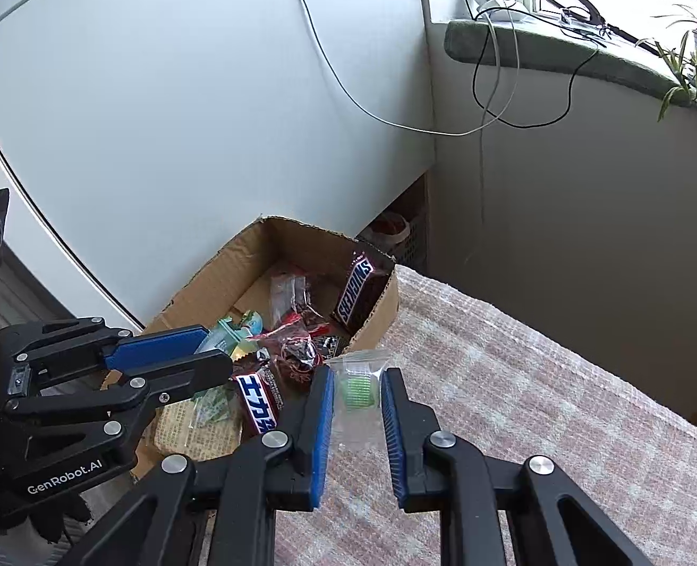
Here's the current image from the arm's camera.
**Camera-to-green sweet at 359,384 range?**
4.7 in

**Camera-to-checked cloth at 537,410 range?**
8.3 in

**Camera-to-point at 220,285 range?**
12.5 in

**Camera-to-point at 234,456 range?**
2.7 in

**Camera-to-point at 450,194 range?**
26.9 in

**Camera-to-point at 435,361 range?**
10.2 in

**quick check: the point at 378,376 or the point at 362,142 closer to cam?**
The point at 378,376

